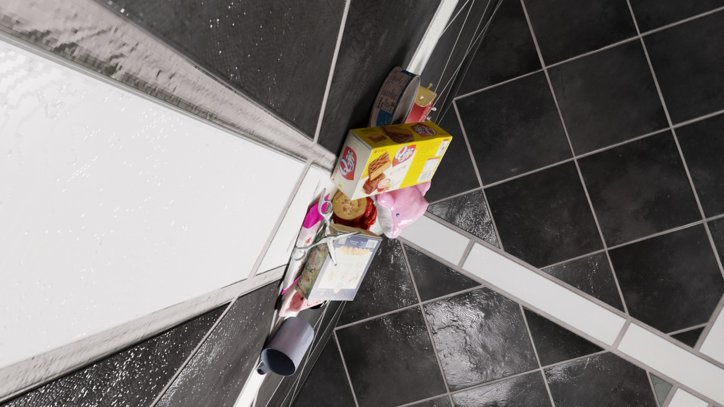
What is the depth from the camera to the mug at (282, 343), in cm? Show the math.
Edges: (297, 317), (265, 374)
Actual span across the view ≈ 14.8 cm
Span in pixels = √((297 - 265)² + (374 - 317)²) = 65 px
Focal length ≈ 520 px
Depth = focal length × actual span / span in pixels = 520 × 14.8 / 65 = 118.4 cm
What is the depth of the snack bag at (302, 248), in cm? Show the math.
Edges: (325, 194), (279, 294)
Actual span across the view ≈ 19.6 cm
Span in pixels = √((325 - 279)² + (294 - 194)²) = 110 px
Depth = focal length × actual span / span in pixels = 520 × 19.6 / 110 = 92.7 cm
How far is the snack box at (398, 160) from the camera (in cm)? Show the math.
Edges: (334, 165), (446, 150)
Actual span across the view ≈ 20.4 cm
Span in pixels = √((446 - 334)² + (165 - 150)²) = 113 px
Depth = focal length × actual span / span in pixels = 520 × 20.4 / 113 = 93.9 cm
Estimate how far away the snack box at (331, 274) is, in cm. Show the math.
Edges: (348, 226), (312, 301)
Actual span across the view ≈ 16.1 cm
Span in pixels = √((348 - 312)² + (301 - 226)²) = 83 px
Depth = focal length × actual span / span in pixels = 520 × 16.1 / 83 = 100.9 cm
